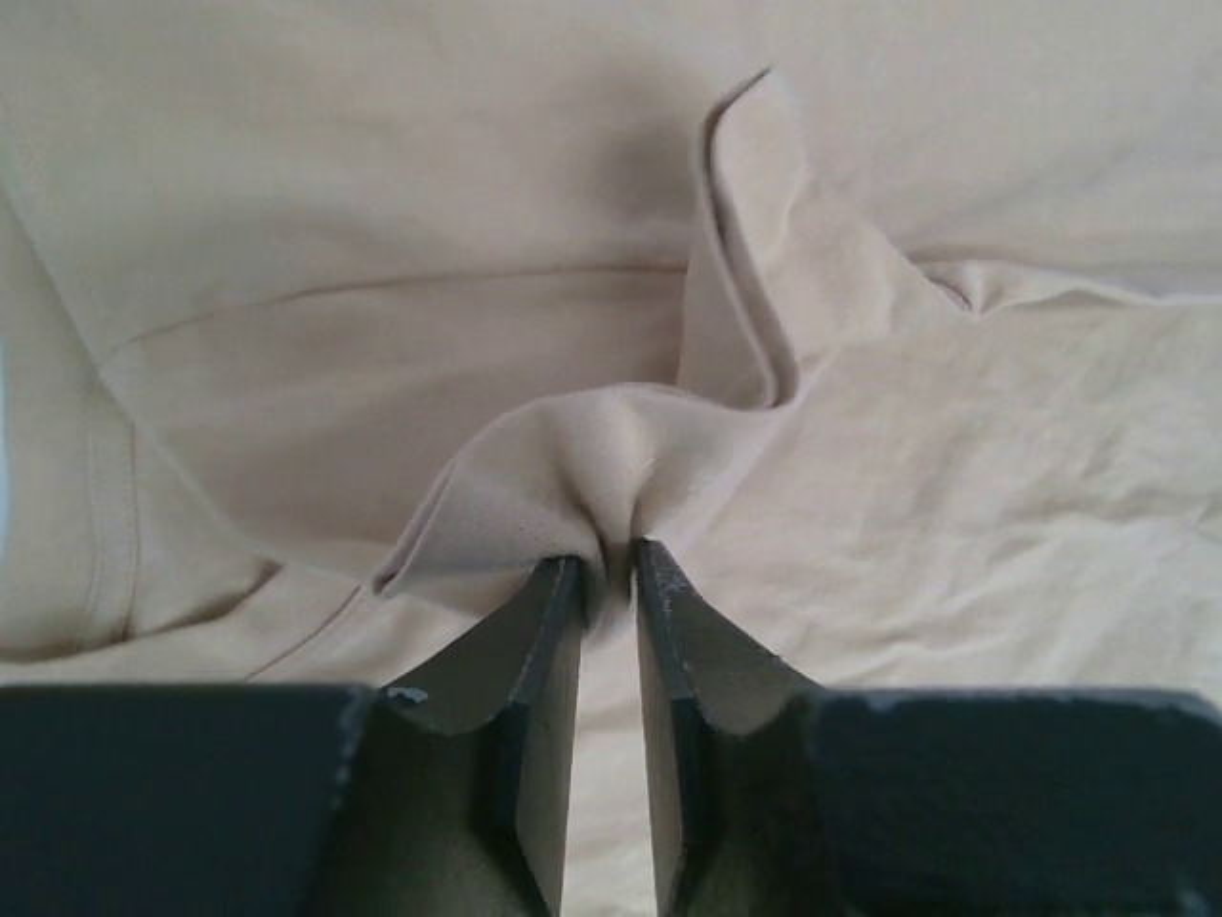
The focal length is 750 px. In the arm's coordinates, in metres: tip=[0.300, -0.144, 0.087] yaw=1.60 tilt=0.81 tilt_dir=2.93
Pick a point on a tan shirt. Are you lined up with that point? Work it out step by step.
Tan shirt: pixel (611, 480)
Where the gripper would land if it went straight down: (607, 556)
Gap right in the image ≈ -0.001 m
Gap up in the image ≈ 0.016 m
Image right, in the arm's axes = (cos(yaw), sin(yaw)) = (cos(1.60), sin(1.60)) = (-0.029, 1.000)
Image up, in the arm's axes = (-sin(yaw), cos(yaw)) = (-1.000, -0.029)
Move = gap right * image right + gap up * image up = -0.001 * (-0.029, 1.000) + 0.016 * (-1.000, -0.029) = (-0.016, -0.001) m
Goal = tip + move = (0.300, -0.144) + (-0.016, -0.001) = (0.284, -0.145) m
Length of the move = sqrt((-0.016)^2 + (-0.001)^2) = 0.016 m
Lined up (within 0.02 m)? 0.016 < 0.02, so yes
